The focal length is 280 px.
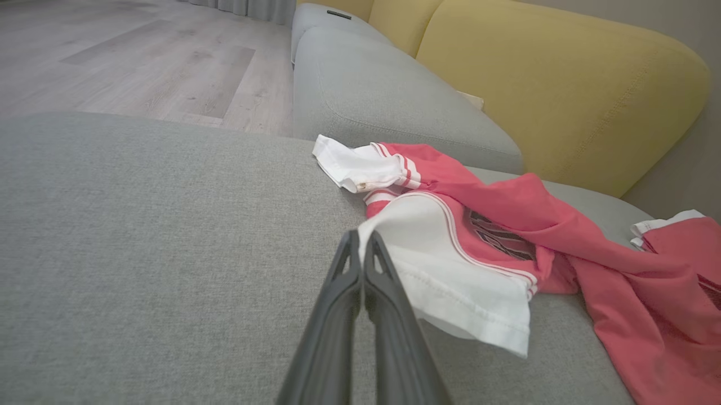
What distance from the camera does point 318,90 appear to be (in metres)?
0.653

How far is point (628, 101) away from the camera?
0.565 m

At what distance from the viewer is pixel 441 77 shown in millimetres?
1204

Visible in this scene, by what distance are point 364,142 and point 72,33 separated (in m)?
1.907

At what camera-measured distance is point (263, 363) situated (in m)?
0.140

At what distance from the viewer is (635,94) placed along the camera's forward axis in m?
0.555

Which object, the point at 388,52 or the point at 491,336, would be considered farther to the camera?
the point at 388,52

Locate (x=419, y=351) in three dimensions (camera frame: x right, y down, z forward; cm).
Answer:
(1.3, 3.1, 6.2)

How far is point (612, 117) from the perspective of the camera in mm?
589

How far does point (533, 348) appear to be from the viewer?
18.8 cm

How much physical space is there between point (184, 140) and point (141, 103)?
102.7cm

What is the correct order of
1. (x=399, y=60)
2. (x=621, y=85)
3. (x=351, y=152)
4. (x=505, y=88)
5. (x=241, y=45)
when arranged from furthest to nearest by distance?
1. (x=241, y=45)
2. (x=399, y=60)
3. (x=505, y=88)
4. (x=621, y=85)
5. (x=351, y=152)

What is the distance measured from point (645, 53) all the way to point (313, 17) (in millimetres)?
1511

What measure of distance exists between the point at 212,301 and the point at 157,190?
0.114 metres

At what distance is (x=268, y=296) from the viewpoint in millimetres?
167

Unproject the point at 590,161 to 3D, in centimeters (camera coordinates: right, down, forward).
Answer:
(56.1, -13.0, 65.4)

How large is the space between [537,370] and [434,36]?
1520 mm

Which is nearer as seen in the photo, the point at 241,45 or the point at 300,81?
the point at 300,81

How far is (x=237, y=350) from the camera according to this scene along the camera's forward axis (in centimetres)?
14.1

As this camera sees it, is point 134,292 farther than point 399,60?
No

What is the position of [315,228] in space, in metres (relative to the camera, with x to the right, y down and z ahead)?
(-0.036, 0.011, 0.220)

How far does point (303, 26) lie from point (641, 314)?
5.755 ft

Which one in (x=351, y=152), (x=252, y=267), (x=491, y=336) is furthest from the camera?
(x=351, y=152)
